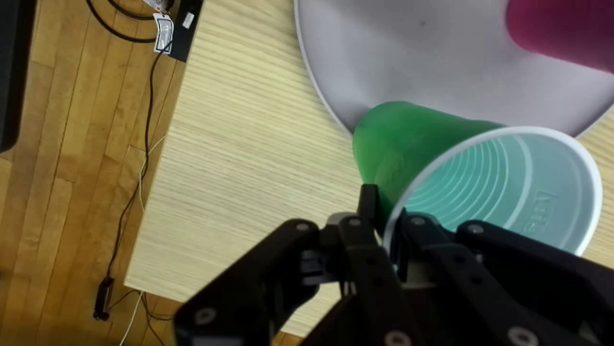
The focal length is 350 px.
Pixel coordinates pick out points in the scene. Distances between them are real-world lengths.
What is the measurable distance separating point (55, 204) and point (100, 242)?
0.174 m

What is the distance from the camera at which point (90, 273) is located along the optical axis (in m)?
1.164

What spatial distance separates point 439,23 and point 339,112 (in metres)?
0.096

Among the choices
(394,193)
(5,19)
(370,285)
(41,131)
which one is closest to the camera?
(370,285)

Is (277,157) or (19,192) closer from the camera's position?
(277,157)

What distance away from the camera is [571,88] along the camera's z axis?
0.272m

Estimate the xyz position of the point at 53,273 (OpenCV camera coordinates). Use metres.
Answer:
(-0.851, 0.346, 1.159)

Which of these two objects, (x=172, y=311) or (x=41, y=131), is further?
(x=172, y=311)

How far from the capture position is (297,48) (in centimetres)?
26.0

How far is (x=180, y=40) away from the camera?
852 mm

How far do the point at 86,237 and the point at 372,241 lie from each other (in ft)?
4.136

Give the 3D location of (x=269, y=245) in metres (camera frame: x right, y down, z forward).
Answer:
(-0.013, 0.025, 0.112)

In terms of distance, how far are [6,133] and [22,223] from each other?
3.723 ft

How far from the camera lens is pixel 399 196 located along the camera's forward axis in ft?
0.446

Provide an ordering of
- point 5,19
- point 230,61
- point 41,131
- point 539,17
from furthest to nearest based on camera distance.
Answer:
point 41,131
point 230,61
point 539,17
point 5,19

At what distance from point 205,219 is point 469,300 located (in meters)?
0.259

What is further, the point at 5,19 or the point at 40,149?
the point at 40,149

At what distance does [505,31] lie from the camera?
25.7 cm

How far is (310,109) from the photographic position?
276mm

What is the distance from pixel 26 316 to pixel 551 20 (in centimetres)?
162.0

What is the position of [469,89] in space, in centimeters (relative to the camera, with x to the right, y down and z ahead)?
(12.3, -6.1, 27.1)

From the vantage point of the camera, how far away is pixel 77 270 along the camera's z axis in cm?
115.8

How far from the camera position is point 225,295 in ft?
0.294
